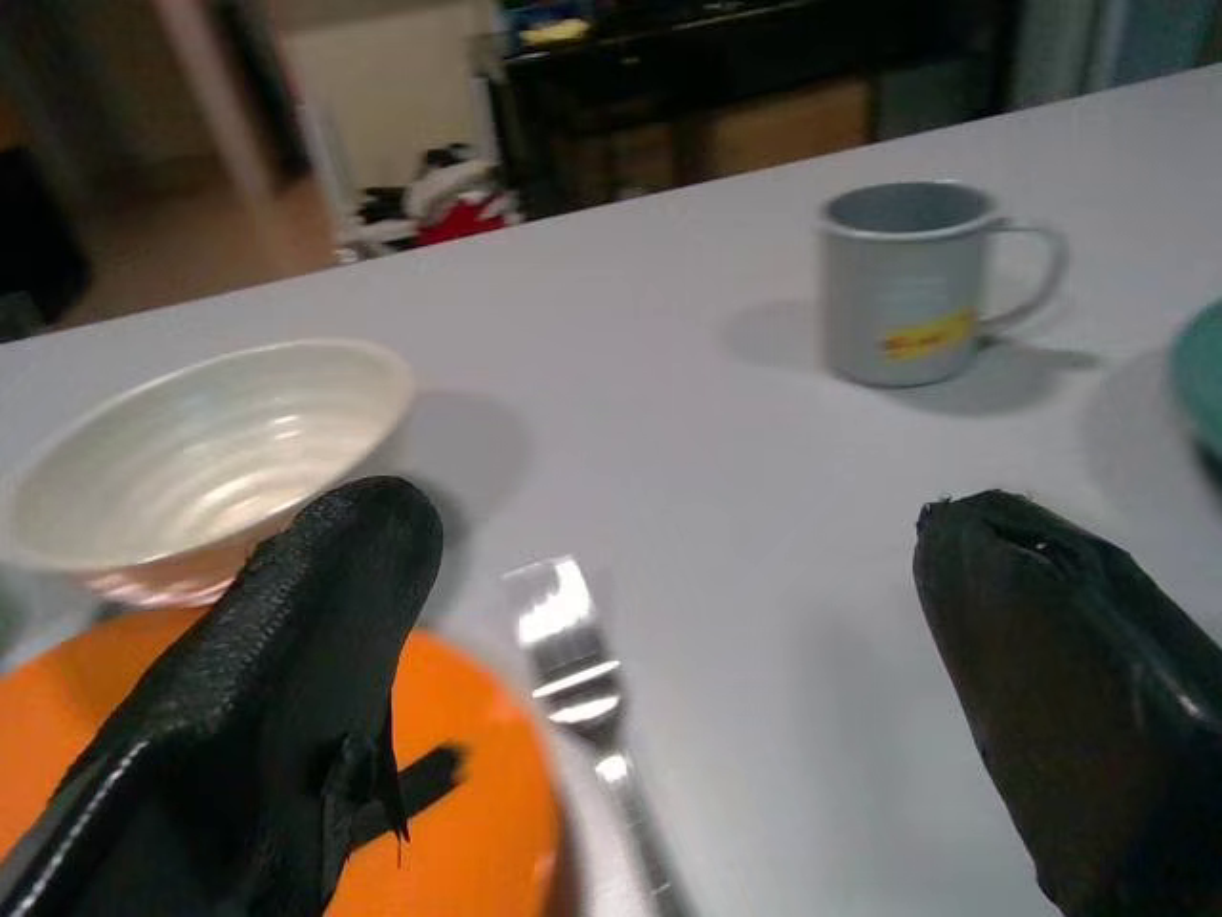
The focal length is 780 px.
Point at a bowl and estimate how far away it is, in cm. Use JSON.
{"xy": [149, 501], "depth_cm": 34.6}
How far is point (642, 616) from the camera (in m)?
0.292
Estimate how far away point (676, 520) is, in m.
0.332
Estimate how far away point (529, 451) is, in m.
0.390
